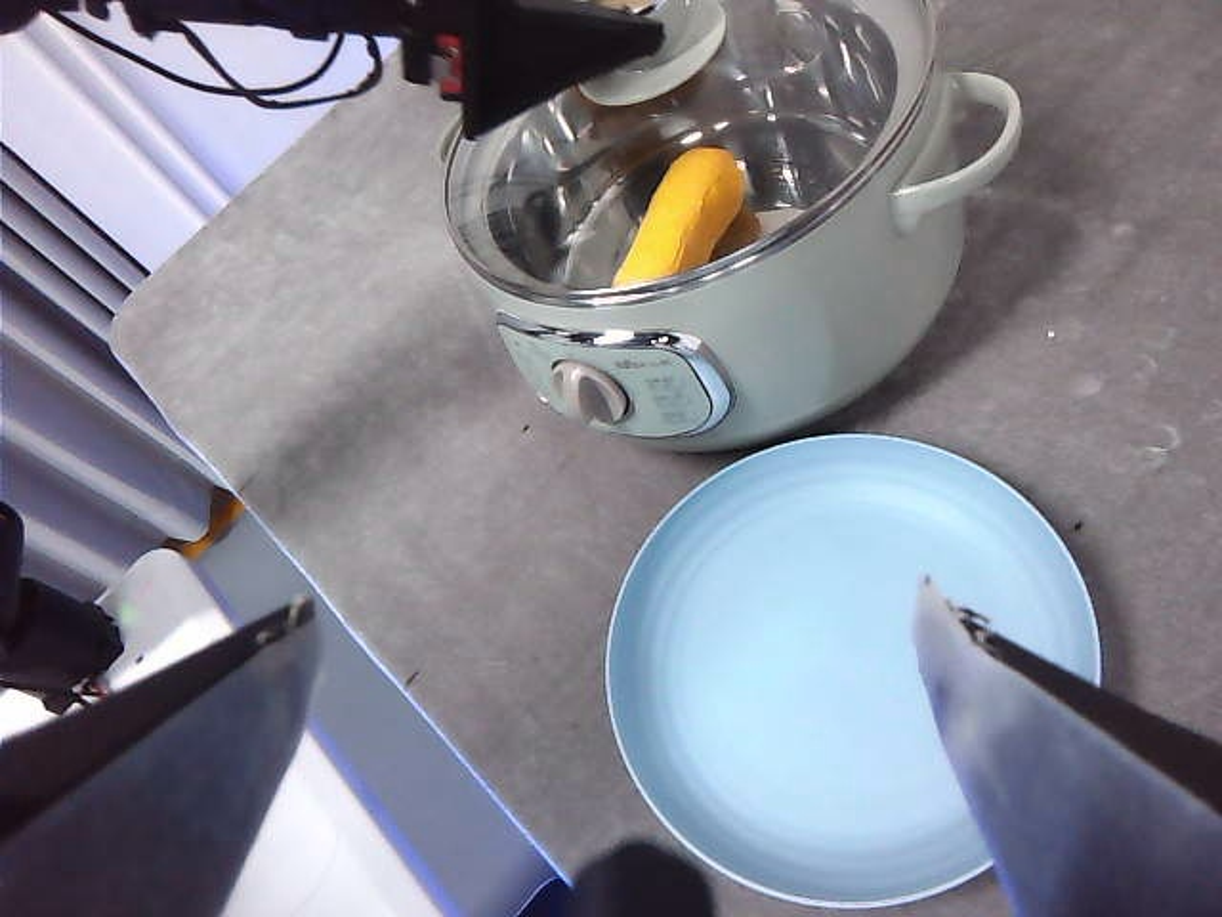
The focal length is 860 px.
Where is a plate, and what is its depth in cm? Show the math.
Pixel: (774, 721)
Endpoints: (717, 869), (962, 459)
Apparent span = √((962 - 717)² + (869 - 459)²) = 478 px
True span ≈ 20.1 cm
Depth = focal length · true span / apparent span = 860 · 20.1 / 478 = 36.2 cm
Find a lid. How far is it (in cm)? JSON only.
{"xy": [808, 86], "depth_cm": 46.3}
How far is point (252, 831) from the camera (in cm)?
11.1
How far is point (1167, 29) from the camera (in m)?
0.505
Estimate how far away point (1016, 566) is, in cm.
36.4
